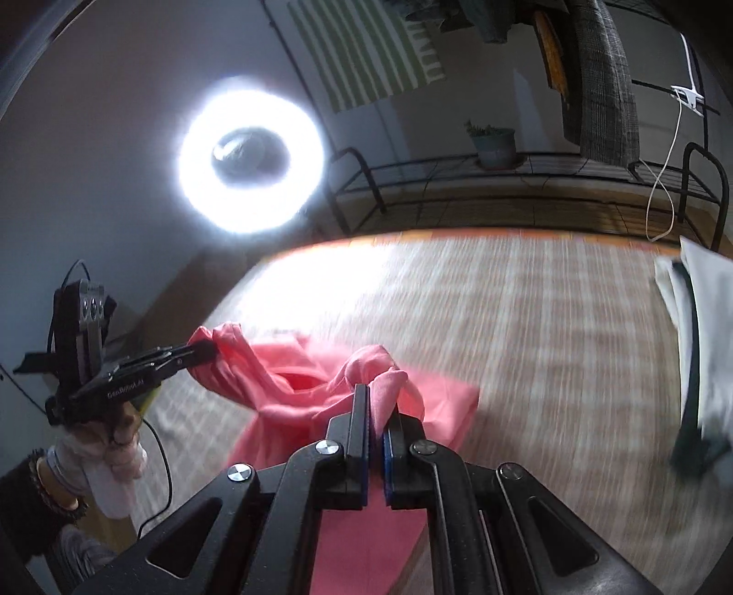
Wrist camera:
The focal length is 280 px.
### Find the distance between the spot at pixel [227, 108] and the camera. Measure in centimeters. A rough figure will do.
Roughly 36 centimeters from the viewpoint.

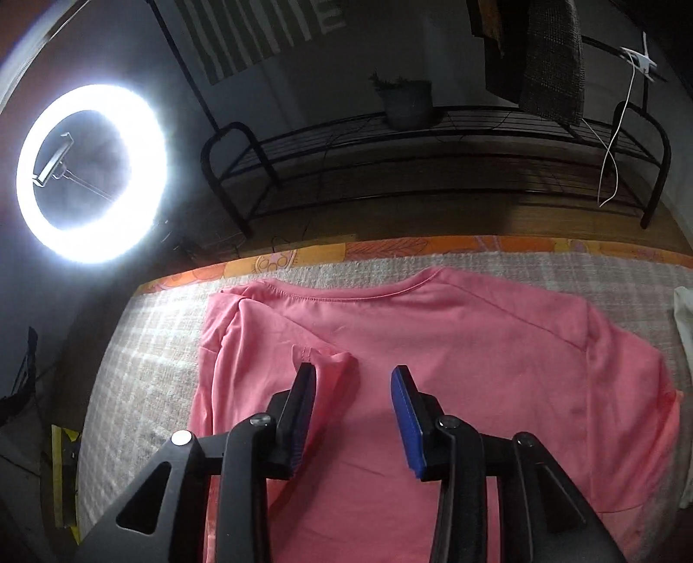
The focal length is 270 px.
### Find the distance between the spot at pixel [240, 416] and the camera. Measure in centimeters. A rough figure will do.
Roughly 17 centimeters from the viewpoint.

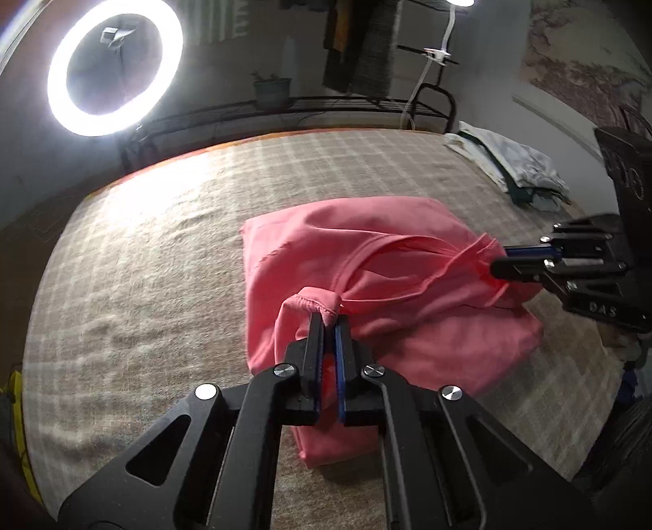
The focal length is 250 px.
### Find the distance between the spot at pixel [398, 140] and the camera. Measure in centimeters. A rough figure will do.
Roughly 43 centimeters from the viewpoint.

